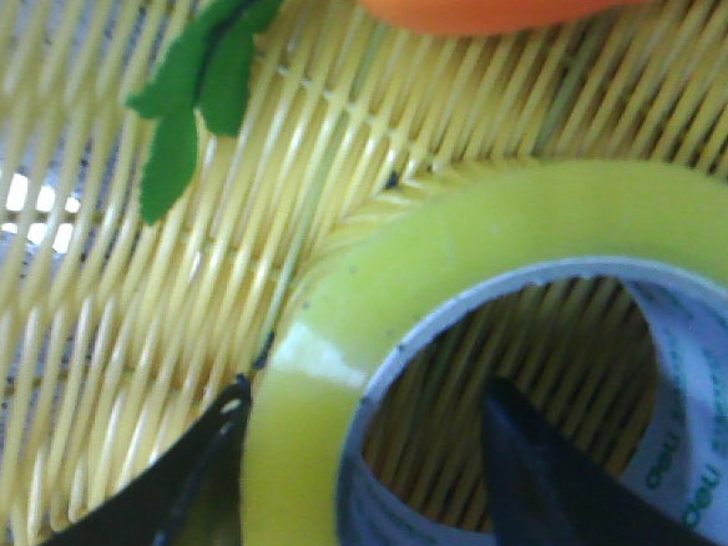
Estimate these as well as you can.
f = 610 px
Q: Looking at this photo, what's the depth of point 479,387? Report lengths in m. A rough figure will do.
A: 0.15m
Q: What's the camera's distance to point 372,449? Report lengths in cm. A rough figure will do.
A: 15cm
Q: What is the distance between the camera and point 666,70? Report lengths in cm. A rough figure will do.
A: 14cm
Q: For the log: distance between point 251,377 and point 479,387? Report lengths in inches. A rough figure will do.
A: 2in
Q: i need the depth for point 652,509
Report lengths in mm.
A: 74mm
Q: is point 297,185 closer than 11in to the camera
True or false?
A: true
